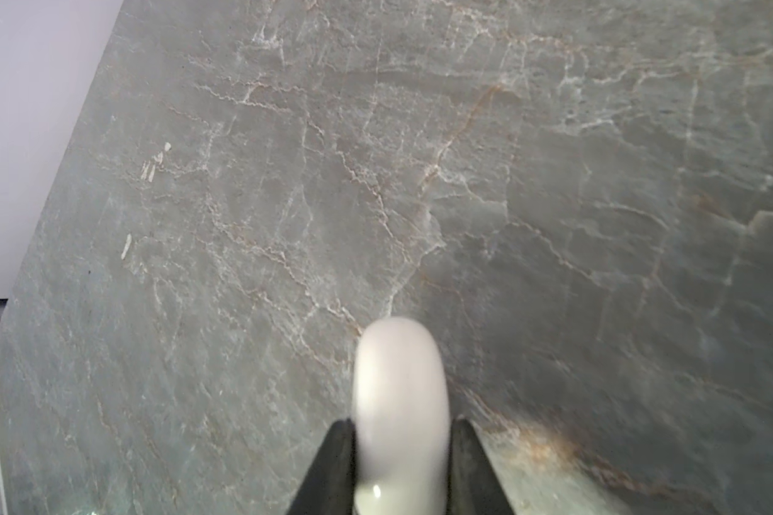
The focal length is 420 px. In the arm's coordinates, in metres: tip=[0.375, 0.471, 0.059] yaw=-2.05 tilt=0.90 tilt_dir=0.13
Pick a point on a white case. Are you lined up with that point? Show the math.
White case: pixel (398, 383)
Going straight down, the gripper lands at: (475, 408)
Offset right in the image ≈ 0.006 m (as if seen from straight overhead; perspective puts the point's pixel left of the landing spot)
Offset up in the image ≈ 0.013 m
Image right, in the arm's axes = (cos(yaw), sin(yaw)) = (cos(-2.05), sin(-2.05)) = (-0.461, -0.887)
Image up, in the arm's axes = (-sin(yaw), cos(yaw)) = (0.887, -0.461)
Move = offset right × image right + offset up × image up = 0.006 × (-0.461, -0.887) + 0.013 × (0.887, -0.461) = (0.009, -0.011) m
Target = tip + move = (0.375, 0.471) + (0.009, -0.011) = (0.384, 0.460) m
Distance to move = √(0.009² + (-0.011)²) = 0.014 m
Lined up (within 0.02 m)? 0.014 < 0.02, so yes
